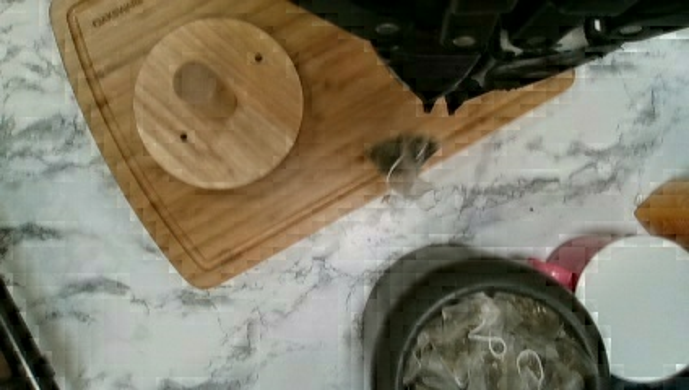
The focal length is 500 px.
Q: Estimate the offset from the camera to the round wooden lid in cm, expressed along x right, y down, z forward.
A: -9.9, -6.9, 37.3
